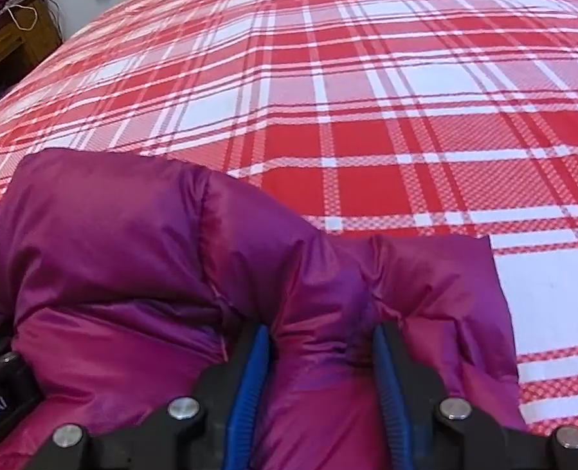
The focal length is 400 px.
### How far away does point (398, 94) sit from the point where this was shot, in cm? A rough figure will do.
24

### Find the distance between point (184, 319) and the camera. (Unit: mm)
116

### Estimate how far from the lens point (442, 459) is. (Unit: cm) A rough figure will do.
6

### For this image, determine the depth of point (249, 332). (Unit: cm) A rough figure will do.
11

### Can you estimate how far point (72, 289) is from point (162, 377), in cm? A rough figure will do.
4

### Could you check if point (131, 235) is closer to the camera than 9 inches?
Yes.

